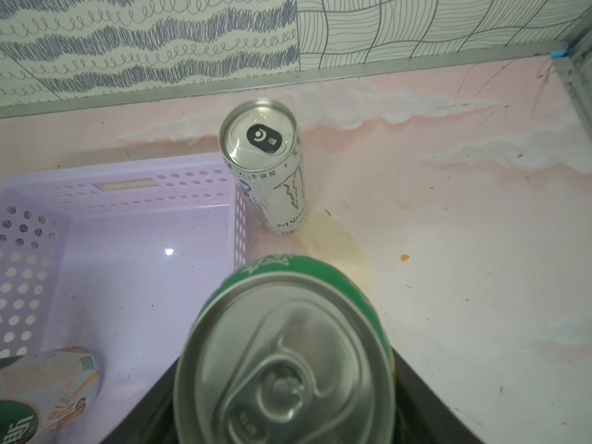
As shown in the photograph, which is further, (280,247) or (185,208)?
(185,208)

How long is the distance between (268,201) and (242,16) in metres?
0.261

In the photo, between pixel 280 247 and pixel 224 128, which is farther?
pixel 280 247

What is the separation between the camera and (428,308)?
260 mm

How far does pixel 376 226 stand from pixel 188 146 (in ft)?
0.880

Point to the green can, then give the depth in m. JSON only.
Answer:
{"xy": [291, 276], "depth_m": 0.068}

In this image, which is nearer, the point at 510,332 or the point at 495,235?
the point at 510,332

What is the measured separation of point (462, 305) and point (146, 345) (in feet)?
1.089

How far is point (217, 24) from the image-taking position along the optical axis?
1.035 ft

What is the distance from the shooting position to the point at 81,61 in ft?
1.144

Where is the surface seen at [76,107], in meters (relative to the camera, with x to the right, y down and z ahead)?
(-0.369, -0.179, 0.396)

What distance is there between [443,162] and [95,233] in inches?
17.42

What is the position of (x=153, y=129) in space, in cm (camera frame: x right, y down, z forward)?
(-21.0, -12.7, 35.4)

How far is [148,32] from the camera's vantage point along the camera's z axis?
0.318 m

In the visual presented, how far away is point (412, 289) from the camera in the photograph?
267 millimetres

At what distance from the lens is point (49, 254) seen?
283 mm

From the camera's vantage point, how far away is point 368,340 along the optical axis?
6.5cm

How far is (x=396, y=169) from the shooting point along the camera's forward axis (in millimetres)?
309
